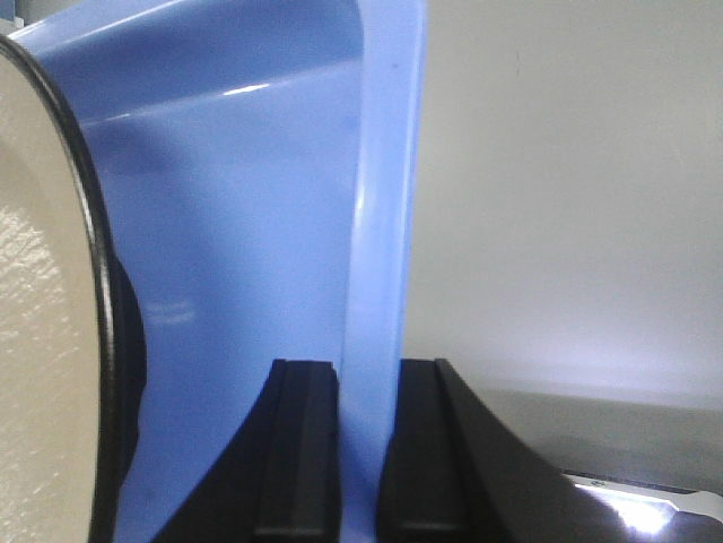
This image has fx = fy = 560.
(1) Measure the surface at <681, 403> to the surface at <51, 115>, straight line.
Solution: 114.0 cm
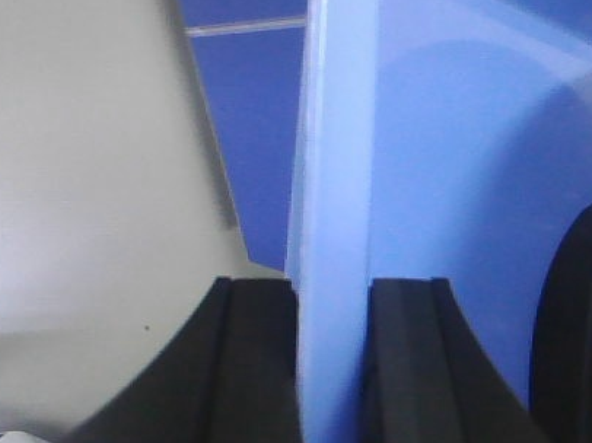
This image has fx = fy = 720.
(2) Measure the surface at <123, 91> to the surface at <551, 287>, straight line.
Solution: 97.0 cm
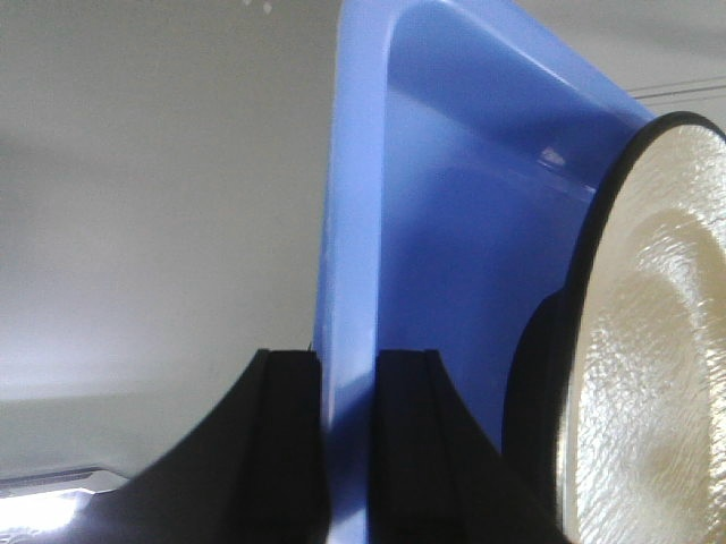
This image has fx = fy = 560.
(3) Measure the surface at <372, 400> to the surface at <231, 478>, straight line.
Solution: 3.4 cm
